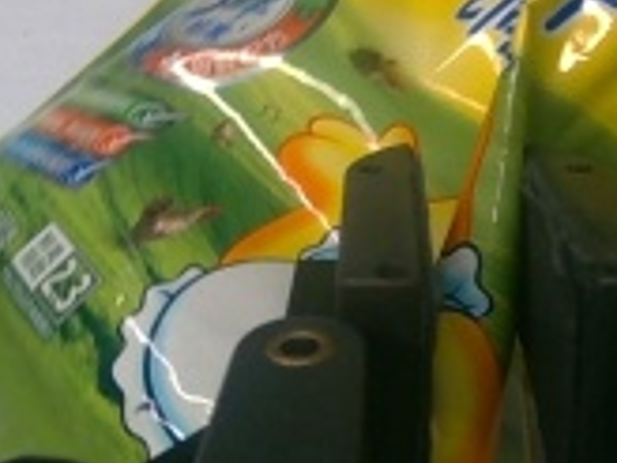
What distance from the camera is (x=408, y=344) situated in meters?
0.074

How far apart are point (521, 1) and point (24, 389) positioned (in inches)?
3.03

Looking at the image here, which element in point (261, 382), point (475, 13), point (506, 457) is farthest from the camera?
point (475, 13)

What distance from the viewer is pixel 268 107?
108 mm

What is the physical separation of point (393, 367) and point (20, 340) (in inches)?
1.95

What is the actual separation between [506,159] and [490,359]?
0.022 metres

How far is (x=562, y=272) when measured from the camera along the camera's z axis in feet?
0.246

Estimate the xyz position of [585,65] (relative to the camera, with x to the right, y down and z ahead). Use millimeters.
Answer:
(35, -21, 98)

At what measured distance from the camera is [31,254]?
10.6 cm

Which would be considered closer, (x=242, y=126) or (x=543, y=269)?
(x=543, y=269)

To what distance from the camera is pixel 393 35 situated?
114 mm

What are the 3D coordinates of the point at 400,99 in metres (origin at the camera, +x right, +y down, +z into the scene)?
(0.012, -0.017, 0.105)

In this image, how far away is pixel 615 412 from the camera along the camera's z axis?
0.073m

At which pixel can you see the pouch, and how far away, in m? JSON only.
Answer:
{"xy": [355, 28], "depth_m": 0.118}

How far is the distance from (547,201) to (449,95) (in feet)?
0.080

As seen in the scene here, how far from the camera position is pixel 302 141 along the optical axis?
4.00 inches

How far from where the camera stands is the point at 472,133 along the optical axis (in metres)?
0.097

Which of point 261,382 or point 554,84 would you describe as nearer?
point 261,382
